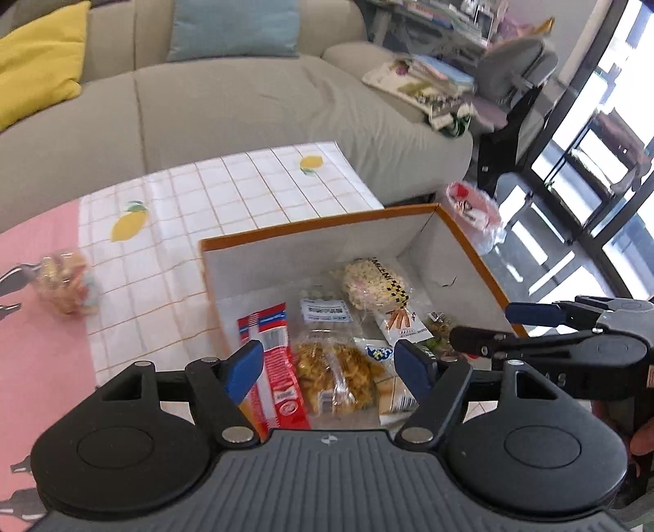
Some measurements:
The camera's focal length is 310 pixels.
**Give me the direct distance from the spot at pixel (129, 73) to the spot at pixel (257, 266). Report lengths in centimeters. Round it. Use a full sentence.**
The real-world distance between the spot at pixel (129, 73) and the spot at pixel (257, 266) is approximately 87 cm.

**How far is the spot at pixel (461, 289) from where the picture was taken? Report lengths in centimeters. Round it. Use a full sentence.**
The spot at pixel (461, 289) has a depth from the camera of 37 cm.

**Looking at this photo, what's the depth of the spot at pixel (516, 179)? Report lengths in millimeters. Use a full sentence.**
The spot at pixel (516, 179) has a depth from the camera of 1774 mm.

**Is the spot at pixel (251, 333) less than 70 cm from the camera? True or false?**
True

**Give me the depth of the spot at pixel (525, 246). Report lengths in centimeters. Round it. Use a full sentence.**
The distance between the lens and the spot at pixel (525, 246) is 171 cm.

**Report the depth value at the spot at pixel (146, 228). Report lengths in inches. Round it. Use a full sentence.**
Looking through the camera, the spot at pixel (146, 228) is about 14 in away.

